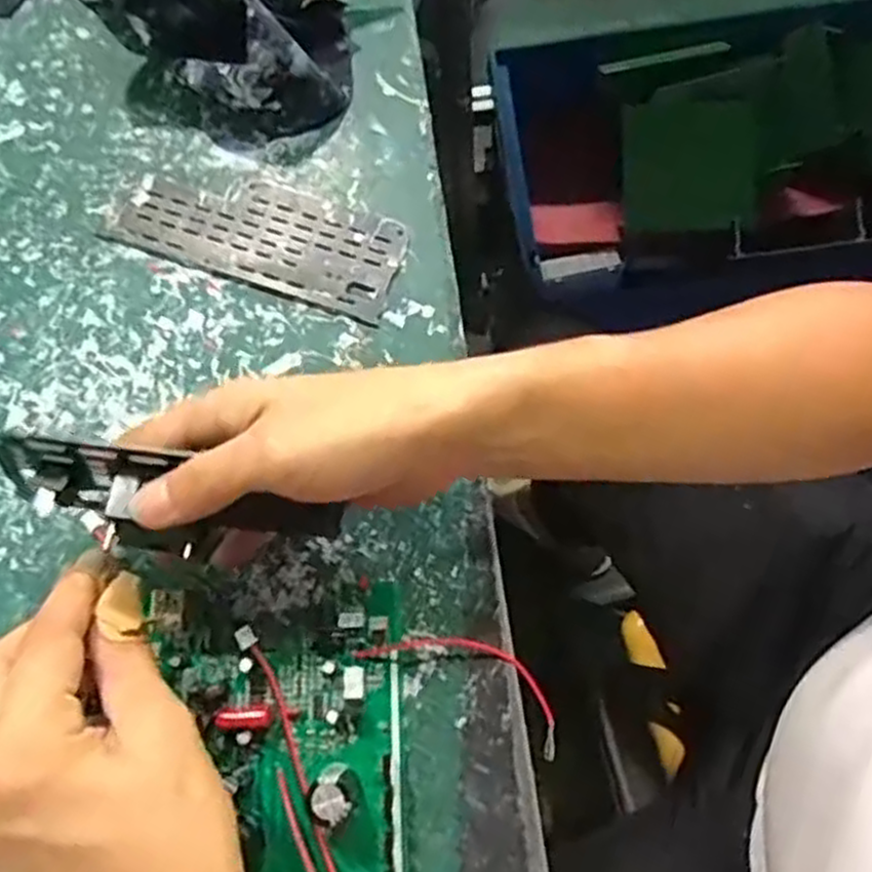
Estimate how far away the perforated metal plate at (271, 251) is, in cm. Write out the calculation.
Edge pixels: (133, 193), (395, 278)
Physical size ~ 14.3 cm
Size in the image = sqrt((395 - 133)**2 + (278 - 193)**2) = 275 px
Focal length ~ 780 px
Distance from the camera = focal length * physical size / size in the image = 780 * 14.3 / 275 = 40.6 cm
